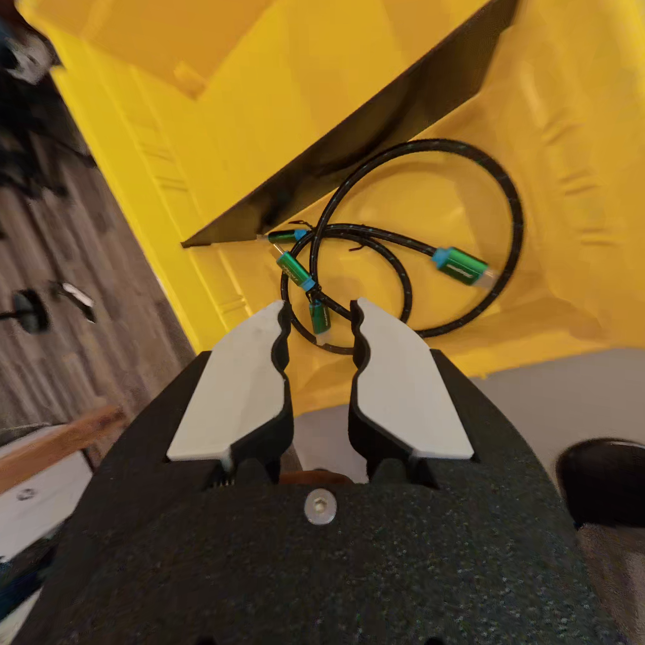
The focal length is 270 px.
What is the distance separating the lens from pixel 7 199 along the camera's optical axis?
6.417 ft

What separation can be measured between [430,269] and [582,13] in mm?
128

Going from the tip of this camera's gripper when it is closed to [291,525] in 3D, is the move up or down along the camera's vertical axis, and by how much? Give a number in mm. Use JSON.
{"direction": "down", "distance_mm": 45}

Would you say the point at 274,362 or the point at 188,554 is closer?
the point at 188,554

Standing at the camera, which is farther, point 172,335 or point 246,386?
point 172,335

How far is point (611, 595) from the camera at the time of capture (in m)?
0.310

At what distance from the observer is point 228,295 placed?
0.648 feet

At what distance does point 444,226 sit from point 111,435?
120.98 inches

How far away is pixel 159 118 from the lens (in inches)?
7.70

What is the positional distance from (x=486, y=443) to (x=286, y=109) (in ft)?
0.807

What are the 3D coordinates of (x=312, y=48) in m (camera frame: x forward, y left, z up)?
(0.187, 0.007, 0.190)

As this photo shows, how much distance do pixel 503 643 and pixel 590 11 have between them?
0.149m

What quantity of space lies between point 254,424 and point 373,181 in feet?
0.616

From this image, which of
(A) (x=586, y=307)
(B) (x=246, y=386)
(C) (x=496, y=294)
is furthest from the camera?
(C) (x=496, y=294)

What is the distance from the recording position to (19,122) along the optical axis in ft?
4.765

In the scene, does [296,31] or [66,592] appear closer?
[66,592]

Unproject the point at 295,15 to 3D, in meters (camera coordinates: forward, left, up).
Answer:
(0.186, 0.018, 0.211)

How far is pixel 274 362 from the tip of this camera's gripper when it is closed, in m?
0.061

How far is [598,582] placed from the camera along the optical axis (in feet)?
1.025

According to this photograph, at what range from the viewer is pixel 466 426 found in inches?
2.69

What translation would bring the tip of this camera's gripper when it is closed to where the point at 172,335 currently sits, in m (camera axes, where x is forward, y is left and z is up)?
(1.491, 0.907, -0.088)

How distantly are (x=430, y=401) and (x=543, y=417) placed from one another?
0.599 ft

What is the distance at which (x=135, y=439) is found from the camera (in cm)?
6.5

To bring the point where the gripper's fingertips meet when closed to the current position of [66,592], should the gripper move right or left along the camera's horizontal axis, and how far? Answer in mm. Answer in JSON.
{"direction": "left", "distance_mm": 40}

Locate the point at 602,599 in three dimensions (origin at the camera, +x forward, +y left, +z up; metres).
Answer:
(0.316, -0.327, -0.324)

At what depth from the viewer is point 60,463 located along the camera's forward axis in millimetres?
2409

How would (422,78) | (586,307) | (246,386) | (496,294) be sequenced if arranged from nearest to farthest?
(246,386) → (422,78) → (586,307) → (496,294)
